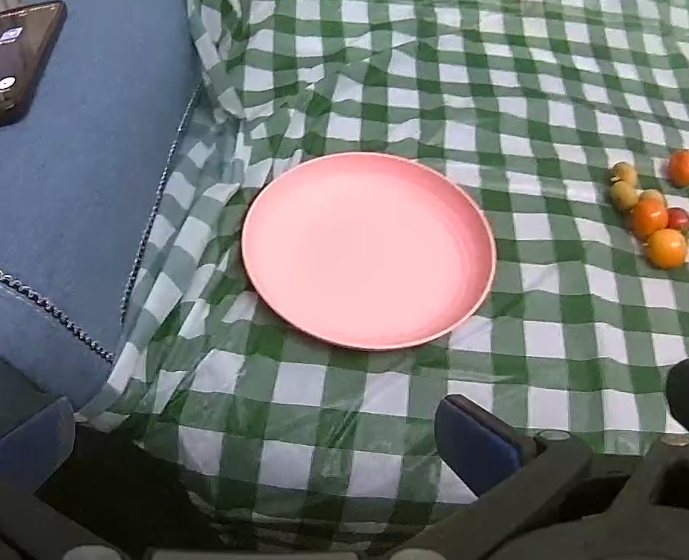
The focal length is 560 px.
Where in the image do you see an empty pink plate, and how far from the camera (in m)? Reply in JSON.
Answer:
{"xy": [368, 249], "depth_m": 0.448}

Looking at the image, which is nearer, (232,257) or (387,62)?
(232,257)

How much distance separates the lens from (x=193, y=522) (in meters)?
0.356

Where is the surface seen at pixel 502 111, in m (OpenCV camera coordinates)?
(0.177, -0.180, 0.570)

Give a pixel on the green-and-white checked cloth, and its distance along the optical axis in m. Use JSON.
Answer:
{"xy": [534, 13], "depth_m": 0.658}

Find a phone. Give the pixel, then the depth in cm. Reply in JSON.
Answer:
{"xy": [1, 66], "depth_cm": 31.8}

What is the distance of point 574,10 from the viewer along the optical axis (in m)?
0.652

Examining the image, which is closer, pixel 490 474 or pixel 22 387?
pixel 490 474

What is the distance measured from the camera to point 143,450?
349 millimetres

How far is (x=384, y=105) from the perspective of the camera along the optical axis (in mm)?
568

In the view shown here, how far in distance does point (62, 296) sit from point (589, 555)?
11.53 inches

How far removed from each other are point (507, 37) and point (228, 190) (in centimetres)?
44.4

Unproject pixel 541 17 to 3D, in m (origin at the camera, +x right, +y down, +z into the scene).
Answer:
(0.278, -0.346, 0.658)

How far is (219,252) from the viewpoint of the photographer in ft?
1.372

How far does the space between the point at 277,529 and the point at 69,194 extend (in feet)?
0.851

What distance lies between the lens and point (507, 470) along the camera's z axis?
105 mm

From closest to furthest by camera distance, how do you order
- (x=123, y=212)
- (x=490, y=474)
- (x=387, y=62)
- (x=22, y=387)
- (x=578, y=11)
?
1. (x=490, y=474)
2. (x=22, y=387)
3. (x=123, y=212)
4. (x=387, y=62)
5. (x=578, y=11)

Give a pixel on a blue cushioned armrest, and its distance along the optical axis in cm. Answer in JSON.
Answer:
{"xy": [34, 229], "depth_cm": 27.9}

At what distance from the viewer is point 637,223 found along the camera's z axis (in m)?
0.471

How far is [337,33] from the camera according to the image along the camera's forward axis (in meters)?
0.627

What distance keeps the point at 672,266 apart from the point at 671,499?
443 millimetres
